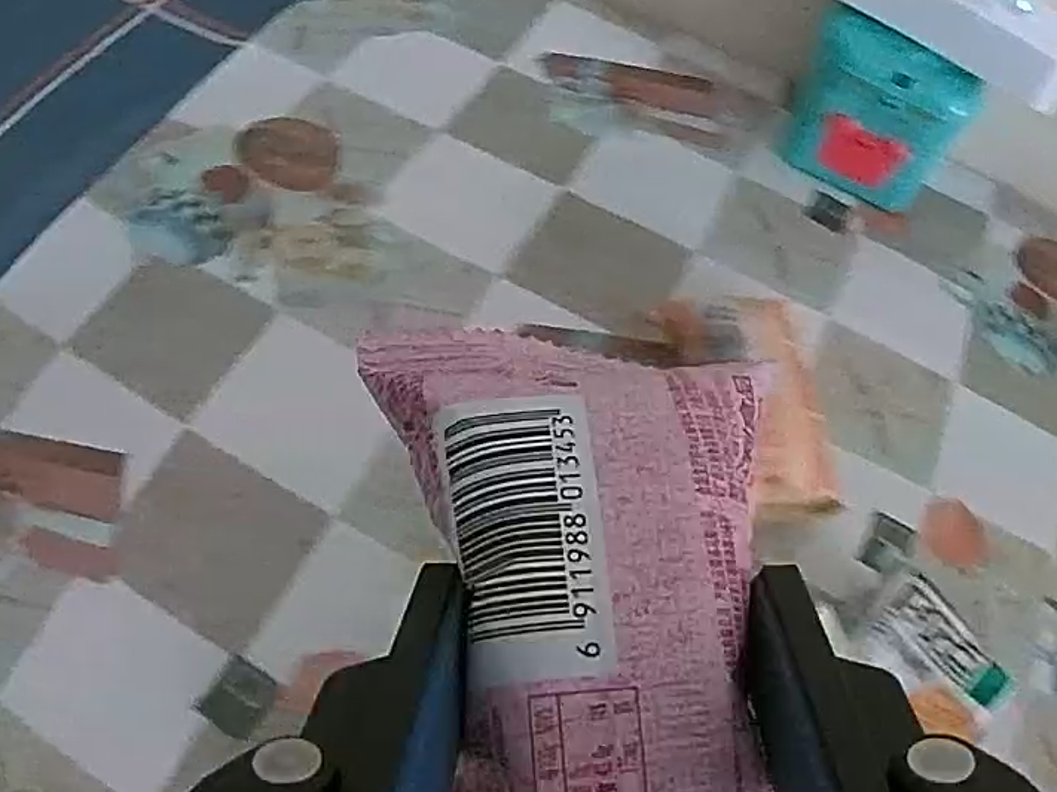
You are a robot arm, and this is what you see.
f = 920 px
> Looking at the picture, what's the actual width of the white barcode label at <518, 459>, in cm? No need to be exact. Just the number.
2
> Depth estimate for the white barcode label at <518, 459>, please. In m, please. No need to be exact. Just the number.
0.11
